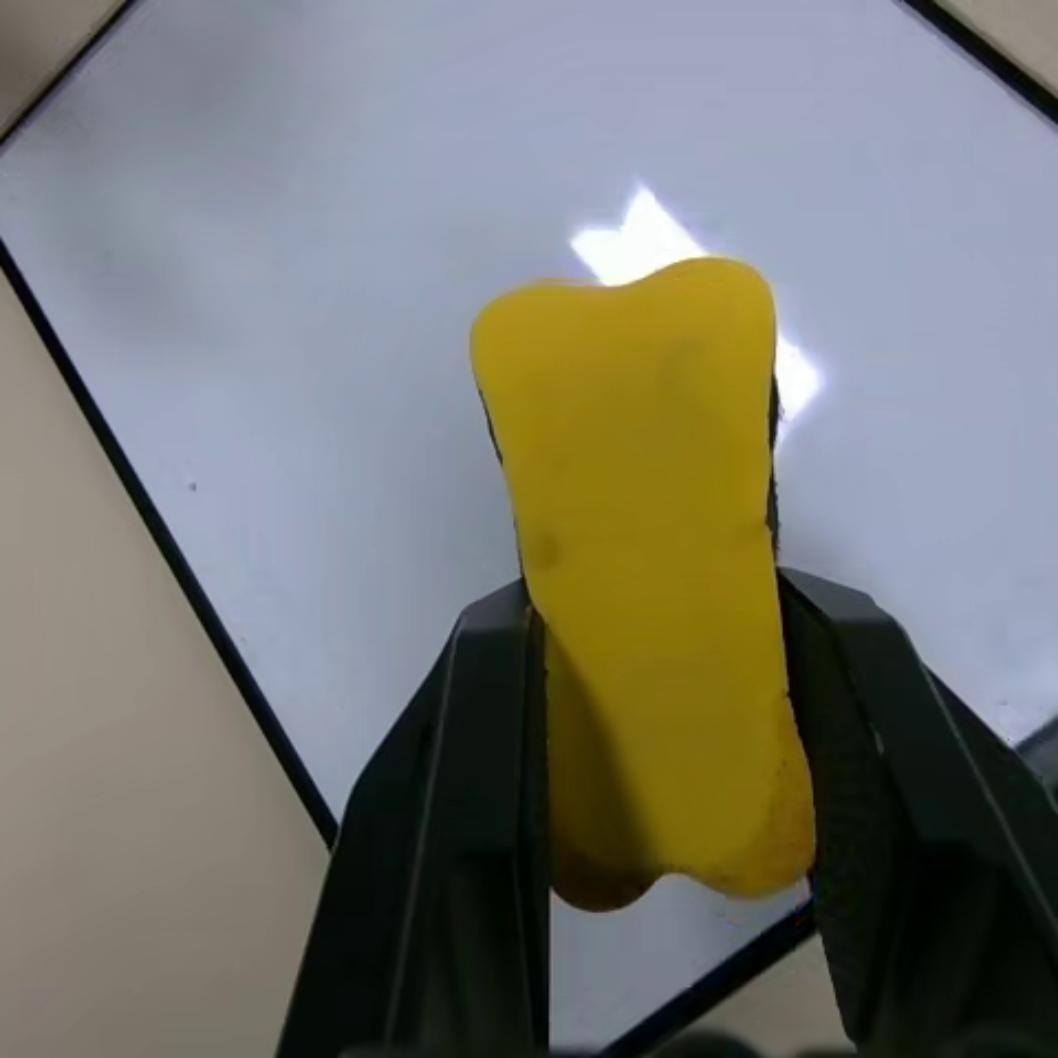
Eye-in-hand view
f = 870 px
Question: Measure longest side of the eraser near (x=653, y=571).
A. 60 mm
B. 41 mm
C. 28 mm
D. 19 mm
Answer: A

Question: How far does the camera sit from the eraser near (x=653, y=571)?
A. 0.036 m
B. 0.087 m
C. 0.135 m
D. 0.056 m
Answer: B

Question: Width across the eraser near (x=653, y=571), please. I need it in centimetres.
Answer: 2.5 cm.

